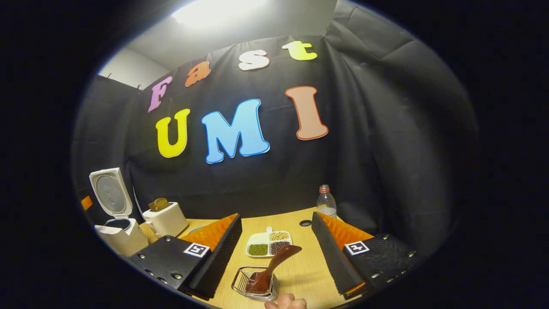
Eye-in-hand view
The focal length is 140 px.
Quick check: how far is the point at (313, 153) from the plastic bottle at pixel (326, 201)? 303mm
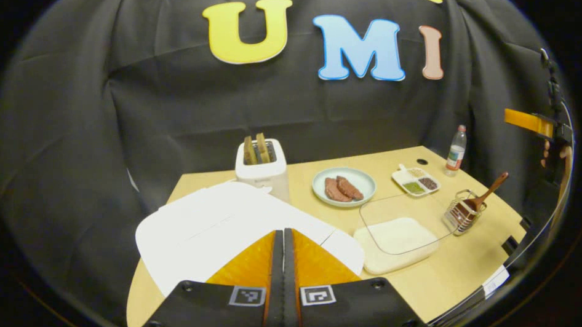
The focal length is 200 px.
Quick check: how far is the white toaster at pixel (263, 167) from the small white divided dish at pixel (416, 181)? 558mm
